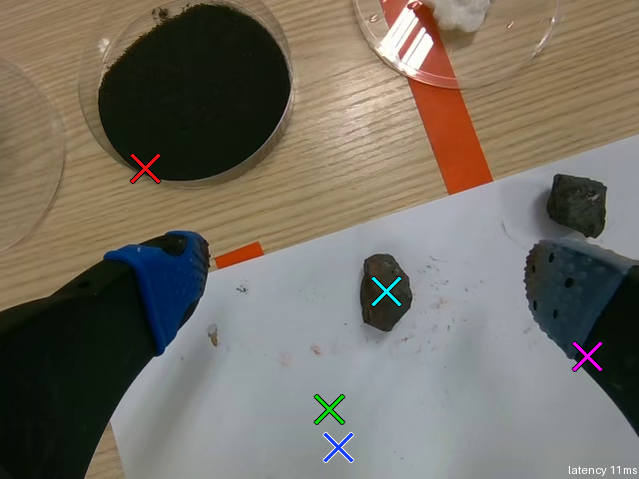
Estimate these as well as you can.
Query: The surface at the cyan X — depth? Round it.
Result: Approximately 14 centimetres
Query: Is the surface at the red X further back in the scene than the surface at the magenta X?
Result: Yes
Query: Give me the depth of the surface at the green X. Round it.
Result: Approximately 16 centimetres
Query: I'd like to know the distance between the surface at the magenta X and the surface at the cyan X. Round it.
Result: Approximately 7 centimetres
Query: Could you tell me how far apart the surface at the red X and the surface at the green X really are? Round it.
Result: Approximately 12 centimetres
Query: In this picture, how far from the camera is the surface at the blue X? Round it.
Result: Approximately 16 centimetres
